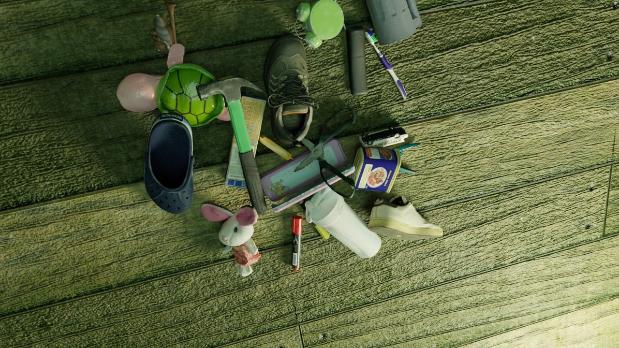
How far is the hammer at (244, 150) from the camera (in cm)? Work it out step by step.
Edge pixels: (205, 83), (267, 210)
Actual size across the line of sight ≈ 30.0 cm
Size in the image = √((267 - 205)² + (210 - 83)²) = 141 px
Focal length ≈ 440 px
Distance = focal length · actual size / size in the image = 440 · 30.0 / 141 = 93.6 cm
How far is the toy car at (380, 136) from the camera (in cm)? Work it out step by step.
Edge pixels: (361, 143), (406, 132)
Actual size across the line of sight ≈ 11.2 cm
Size in the image = √((406 - 361)² + (143 - 132)²) = 46 px
Distance = focal length · actual size / size in the image = 440 · 11.2 / 46 = 107.1 cm
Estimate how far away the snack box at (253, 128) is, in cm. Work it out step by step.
Edge pixels: (256, 96), (235, 187)
Actual size across the line of sight ≈ 20.7 cm
Size in the image = √((256 - 235)² + (187 - 96)²) = 93 px
Distance = focal length · actual size / size in the image = 440 · 20.7 / 93 = 97.9 cm
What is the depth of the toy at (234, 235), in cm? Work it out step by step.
Edge pixels: (209, 203), (246, 276)
Actual size across the line of sight ≈ 19.3 cm
Size in the image = √((246 - 209)² + (276 - 203)²) = 82 px
Distance = focal length · actual size / size in the image = 440 · 19.3 / 82 = 103.6 cm
